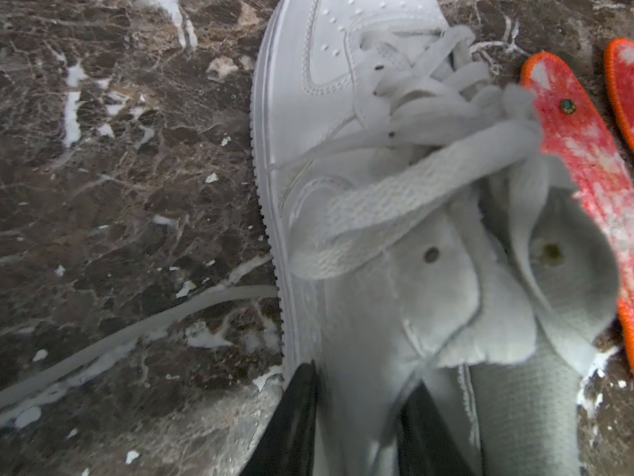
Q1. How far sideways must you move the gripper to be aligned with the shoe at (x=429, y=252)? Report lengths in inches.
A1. For the shoe at (x=429, y=252): 0.7 in to the right.

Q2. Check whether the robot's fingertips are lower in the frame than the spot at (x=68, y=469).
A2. No.

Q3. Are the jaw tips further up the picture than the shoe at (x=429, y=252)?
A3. No.

